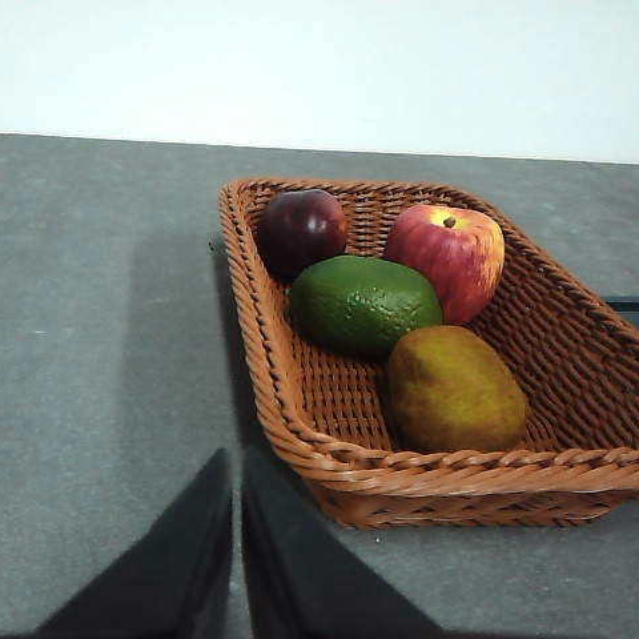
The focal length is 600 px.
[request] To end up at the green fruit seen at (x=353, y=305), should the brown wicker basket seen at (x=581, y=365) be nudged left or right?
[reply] Left
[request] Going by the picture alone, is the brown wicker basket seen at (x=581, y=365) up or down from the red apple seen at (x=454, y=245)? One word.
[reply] Down
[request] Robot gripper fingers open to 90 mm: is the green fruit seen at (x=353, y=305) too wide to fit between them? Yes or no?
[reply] No
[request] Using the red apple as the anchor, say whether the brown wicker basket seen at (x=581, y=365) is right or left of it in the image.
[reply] Right
